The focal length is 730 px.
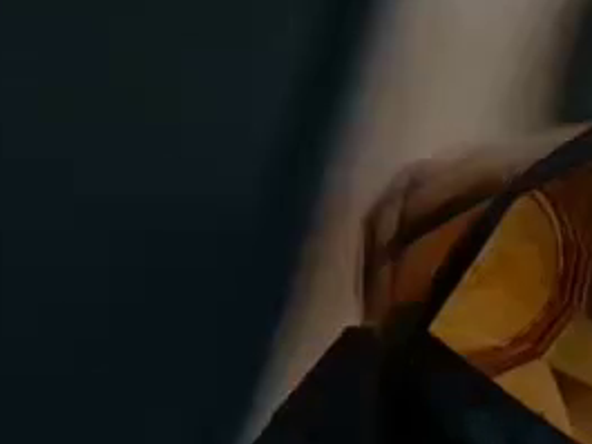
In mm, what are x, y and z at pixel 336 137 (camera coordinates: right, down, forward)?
(15, -30, 258)

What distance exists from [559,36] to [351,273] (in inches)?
4.77

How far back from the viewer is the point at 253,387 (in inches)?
9.84

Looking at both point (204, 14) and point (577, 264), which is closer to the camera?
point (577, 264)

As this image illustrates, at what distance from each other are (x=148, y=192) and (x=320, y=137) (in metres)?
0.06

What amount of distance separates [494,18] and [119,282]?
0.548 feet

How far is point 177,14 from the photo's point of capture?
0.25m

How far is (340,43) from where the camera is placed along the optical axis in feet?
0.85

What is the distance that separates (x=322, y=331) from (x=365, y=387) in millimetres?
172

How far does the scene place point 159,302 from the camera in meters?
0.25

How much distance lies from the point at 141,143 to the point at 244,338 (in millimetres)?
75

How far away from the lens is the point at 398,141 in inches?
10.33

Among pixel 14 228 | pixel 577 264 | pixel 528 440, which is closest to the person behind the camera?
pixel 528 440

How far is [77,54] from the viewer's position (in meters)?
0.25

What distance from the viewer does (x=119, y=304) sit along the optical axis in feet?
0.80

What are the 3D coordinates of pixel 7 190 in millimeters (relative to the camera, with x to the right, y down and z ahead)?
(-94, -10, 241)

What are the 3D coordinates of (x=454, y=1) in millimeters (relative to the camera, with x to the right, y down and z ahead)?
(59, -82, 269)

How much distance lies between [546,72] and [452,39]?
3.9 cm

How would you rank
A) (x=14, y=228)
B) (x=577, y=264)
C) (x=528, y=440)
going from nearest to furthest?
(x=528, y=440)
(x=577, y=264)
(x=14, y=228)

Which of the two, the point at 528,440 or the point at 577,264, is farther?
the point at 577,264

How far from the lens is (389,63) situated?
0.863 ft

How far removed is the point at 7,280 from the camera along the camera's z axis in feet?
0.79
